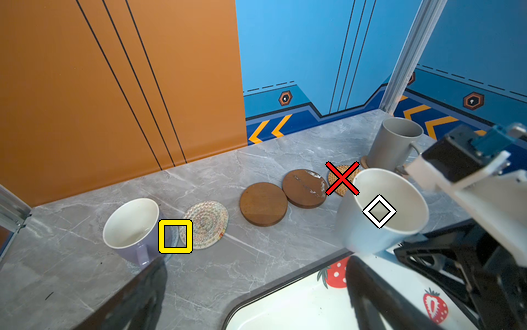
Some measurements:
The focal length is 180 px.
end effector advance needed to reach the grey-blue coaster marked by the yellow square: 218 mm.
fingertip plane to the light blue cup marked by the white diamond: 149 mm.
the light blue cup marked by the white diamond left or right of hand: Right.
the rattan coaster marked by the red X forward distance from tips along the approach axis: 341 mm.
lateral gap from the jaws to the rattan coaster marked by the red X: Right by 223 mm.
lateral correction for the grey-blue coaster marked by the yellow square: Left.
